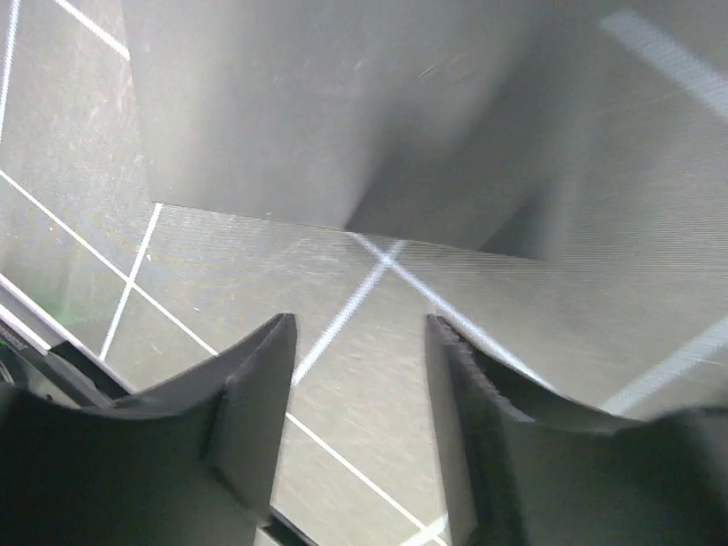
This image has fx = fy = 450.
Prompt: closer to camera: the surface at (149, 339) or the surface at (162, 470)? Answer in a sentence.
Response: Of the surface at (149, 339) and the surface at (162, 470), the camera is closer to the surface at (162, 470).

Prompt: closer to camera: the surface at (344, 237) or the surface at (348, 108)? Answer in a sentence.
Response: Of the surface at (344, 237) and the surface at (348, 108), the camera is closer to the surface at (348, 108).

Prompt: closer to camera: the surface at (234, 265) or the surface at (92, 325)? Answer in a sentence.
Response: Of the surface at (234, 265) and the surface at (92, 325), the camera is closer to the surface at (234, 265).

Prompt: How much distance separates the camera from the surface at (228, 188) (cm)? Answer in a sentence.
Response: The distance from the camera to the surface at (228, 188) is 16.9 centimeters.

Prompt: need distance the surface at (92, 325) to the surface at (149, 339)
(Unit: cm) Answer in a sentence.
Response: The Euclidean distance from the surface at (92, 325) to the surface at (149, 339) measures 4.5 centimeters.

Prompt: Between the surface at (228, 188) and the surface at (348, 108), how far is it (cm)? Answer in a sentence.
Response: The 3D distance between the surface at (348, 108) and the surface at (228, 188) comes to 5.7 centimeters.

